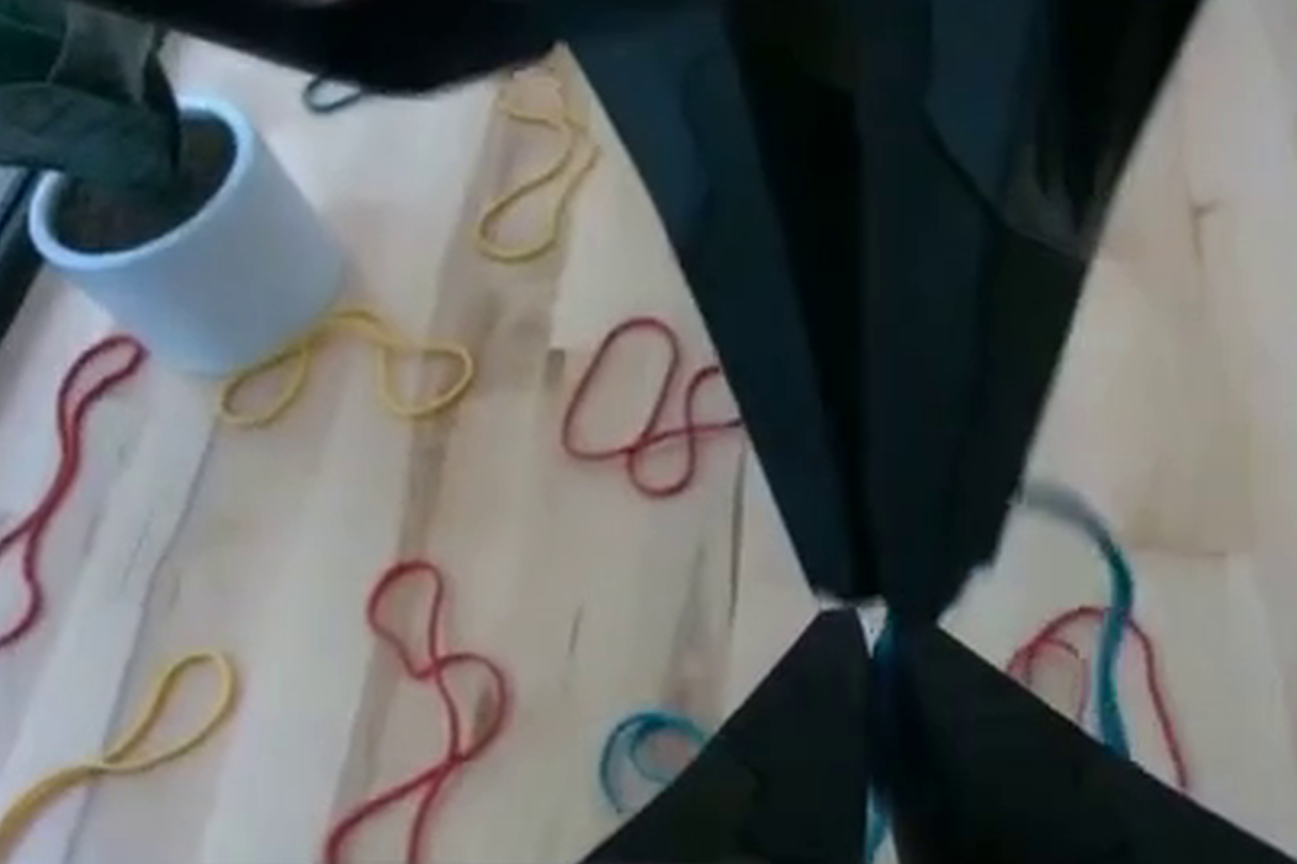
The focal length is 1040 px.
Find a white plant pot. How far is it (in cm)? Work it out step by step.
Position in the image: (232, 284)
Opposite edges: (104, 306), (283, 171)
Size in pixels = sqrt((283 - 104)**2 + (306 - 171)**2) = 224 px
Real size ~ 8.9 cm
Distance from the camera = focal length * real size / size in pixels = 1040 * 8.9 / 224 = 41.3 cm
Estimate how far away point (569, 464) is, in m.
0.401
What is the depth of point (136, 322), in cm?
42.2
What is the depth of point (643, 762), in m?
0.337
